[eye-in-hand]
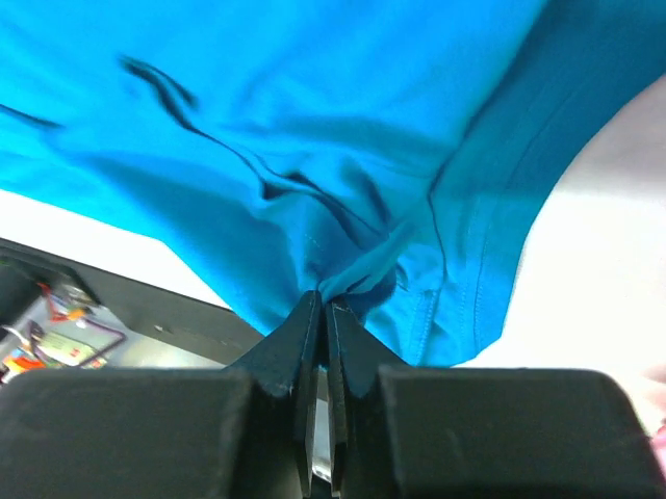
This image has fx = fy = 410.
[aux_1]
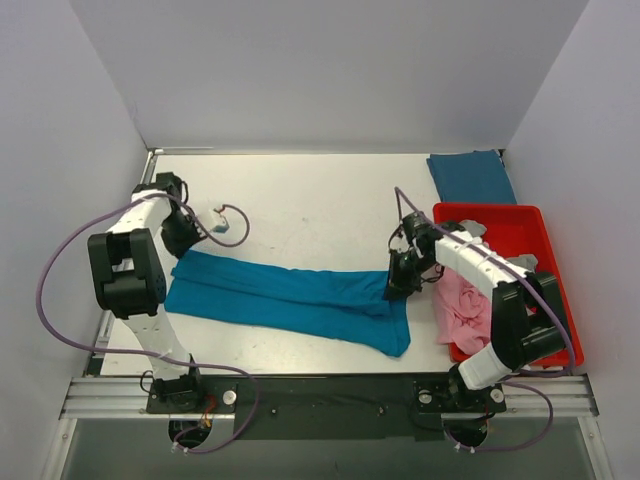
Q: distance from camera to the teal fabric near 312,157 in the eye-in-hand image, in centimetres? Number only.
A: 16.3
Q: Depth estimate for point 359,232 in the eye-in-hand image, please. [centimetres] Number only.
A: 17.9
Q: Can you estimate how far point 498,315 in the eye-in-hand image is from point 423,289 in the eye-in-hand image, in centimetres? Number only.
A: 3.9
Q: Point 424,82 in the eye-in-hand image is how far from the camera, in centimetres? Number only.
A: 12.7
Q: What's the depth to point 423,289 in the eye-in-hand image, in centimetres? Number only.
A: 19.8
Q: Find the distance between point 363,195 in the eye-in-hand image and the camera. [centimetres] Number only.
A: 16.6
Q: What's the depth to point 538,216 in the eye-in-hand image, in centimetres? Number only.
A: 15.2
